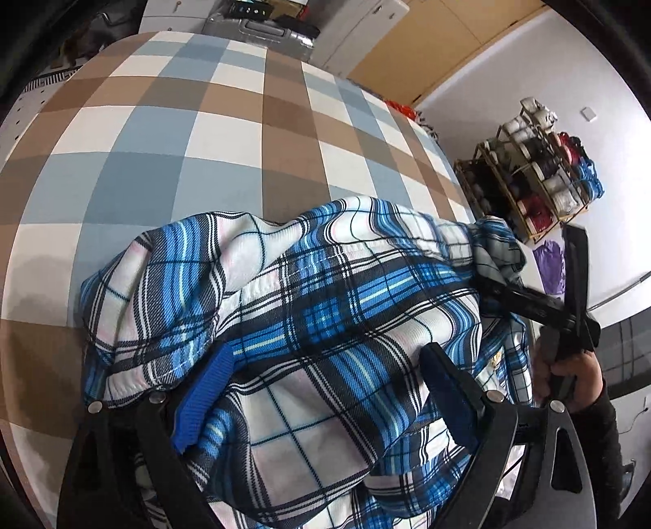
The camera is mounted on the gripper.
Operator: For pixel (374, 426) and pixel (282, 307), whose distance to the camera is larger?
Robot: pixel (282, 307)
Operator: What's the length of the vector from pixel (221, 398) to pixel (365, 440)? Answer in centimetres. Leave out the unit.
Robot: 6
Operator: I want the one farther from the camera, pixel (295, 124) or pixel (412, 368).
Robot: pixel (295, 124)
Operator: What distance separates pixel (221, 398) from the camera? Answer in centimetres. Leave out the unit.
Robot: 9
Operator: Please determine how far apart pixel (295, 124) and pixel (237, 454) are. Answer in centimetres. Leave out the unit.
Robot: 27
